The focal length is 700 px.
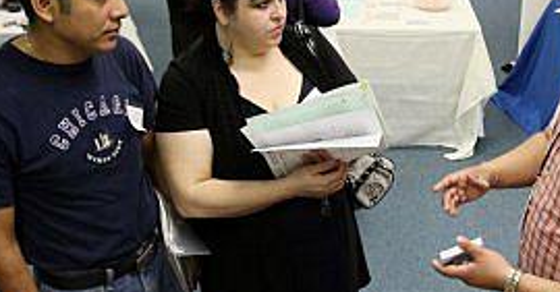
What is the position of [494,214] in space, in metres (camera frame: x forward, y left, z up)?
(3.58, -1.13, -0.36)

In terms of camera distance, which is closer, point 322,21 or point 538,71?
point 322,21

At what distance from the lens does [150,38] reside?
20.2 feet

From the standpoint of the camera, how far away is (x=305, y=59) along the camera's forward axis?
171 centimetres

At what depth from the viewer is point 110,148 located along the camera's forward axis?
1567 millimetres

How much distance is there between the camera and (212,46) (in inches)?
64.6

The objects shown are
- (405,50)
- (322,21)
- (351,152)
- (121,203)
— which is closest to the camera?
(351,152)

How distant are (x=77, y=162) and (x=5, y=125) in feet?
0.53

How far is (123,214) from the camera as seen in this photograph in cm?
164

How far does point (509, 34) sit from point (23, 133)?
537cm

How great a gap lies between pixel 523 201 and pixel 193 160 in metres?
2.53

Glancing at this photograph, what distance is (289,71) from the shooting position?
66.3 inches

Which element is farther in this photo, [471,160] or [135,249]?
[471,160]

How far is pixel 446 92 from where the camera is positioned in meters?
4.01

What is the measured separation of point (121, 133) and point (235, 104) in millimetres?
255

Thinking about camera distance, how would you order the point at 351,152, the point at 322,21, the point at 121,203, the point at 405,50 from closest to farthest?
the point at 351,152, the point at 121,203, the point at 322,21, the point at 405,50

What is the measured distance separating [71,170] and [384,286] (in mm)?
1876

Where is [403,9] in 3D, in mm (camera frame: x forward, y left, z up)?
(4261, -755, 824)

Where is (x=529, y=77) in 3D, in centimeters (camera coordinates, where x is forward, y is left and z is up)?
(453, -165, 45)

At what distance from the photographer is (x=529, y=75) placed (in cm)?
453

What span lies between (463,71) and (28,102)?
2.96 metres

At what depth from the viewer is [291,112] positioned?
51.2 inches

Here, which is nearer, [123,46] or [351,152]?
[351,152]
